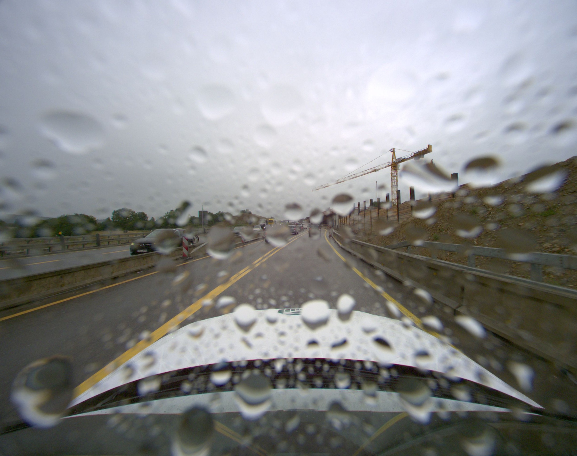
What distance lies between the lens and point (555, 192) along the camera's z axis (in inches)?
331

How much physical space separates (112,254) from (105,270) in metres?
8.91

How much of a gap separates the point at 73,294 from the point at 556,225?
14.1m

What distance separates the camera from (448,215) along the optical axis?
1287cm

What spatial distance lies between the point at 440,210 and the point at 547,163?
16.5ft

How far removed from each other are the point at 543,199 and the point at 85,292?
51.5 ft

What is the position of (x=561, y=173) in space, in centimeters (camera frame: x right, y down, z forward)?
(1130, -220, 908)

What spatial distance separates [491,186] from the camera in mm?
13342

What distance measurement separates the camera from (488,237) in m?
8.61

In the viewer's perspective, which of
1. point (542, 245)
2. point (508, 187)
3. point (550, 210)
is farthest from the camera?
point (508, 187)

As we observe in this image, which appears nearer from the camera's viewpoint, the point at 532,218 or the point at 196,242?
the point at 532,218

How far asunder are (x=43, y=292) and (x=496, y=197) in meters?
17.6

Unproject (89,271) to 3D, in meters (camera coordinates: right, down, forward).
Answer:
(-5.74, 1.26, 6.11)

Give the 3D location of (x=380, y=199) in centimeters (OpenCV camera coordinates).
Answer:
(1423, -431, 3506)

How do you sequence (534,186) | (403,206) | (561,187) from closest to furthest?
1. (561,187)
2. (534,186)
3. (403,206)

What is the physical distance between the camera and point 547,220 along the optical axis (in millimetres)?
7324

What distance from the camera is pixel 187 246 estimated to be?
34.7 ft

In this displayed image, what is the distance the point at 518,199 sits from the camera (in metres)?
9.58

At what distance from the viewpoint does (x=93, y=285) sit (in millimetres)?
6056

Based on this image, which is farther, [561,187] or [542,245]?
[561,187]

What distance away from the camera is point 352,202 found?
21276mm

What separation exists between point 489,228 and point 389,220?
2338 cm

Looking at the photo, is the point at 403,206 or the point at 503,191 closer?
the point at 503,191
